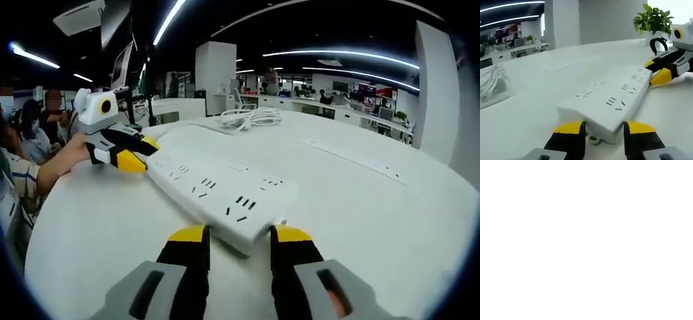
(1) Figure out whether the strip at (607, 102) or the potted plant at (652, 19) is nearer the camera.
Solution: the strip
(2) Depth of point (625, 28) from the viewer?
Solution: approximately 239.0 cm
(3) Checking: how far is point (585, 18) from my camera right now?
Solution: approximately 335.7 cm
